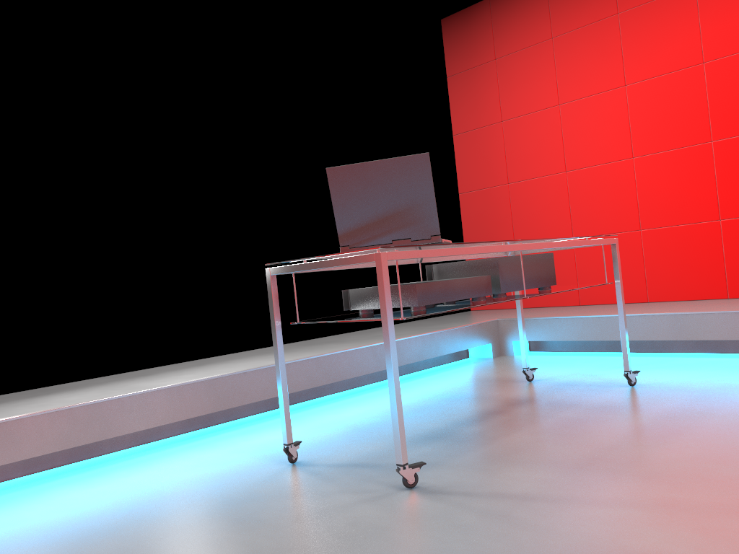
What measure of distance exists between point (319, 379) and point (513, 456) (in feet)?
4.48

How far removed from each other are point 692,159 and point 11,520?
163 inches

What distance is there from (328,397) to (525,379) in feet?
3.44

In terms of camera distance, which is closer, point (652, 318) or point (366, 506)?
point (366, 506)

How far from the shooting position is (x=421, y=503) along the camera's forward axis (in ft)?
5.54

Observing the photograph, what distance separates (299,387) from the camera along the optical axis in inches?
122

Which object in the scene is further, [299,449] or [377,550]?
[299,449]

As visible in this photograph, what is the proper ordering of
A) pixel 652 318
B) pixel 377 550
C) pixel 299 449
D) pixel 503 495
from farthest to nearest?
pixel 652 318 > pixel 299 449 > pixel 503 495 > pixel 377 550

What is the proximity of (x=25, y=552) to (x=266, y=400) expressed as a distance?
5.28ft

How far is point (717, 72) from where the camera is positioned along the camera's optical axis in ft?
13.1

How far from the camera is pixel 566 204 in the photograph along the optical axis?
477 centimetres

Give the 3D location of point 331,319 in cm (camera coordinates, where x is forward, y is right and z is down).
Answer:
(214, -13, 14)

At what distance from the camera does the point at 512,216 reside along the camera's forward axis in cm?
511

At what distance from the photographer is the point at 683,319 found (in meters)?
3.47

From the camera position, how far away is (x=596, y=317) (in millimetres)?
3822

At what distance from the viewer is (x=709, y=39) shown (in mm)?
4016

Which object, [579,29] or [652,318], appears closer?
[652,318]

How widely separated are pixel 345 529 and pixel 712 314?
263 centimetres

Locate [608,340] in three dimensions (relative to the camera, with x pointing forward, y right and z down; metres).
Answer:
(3.99, 1.49, 0.40)

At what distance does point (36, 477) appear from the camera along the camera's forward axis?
237cm

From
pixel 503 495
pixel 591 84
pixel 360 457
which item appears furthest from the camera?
pixel 591 84

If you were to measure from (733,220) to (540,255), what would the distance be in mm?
2027

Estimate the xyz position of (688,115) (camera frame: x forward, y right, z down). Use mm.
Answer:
(4129, 2060, -1041)
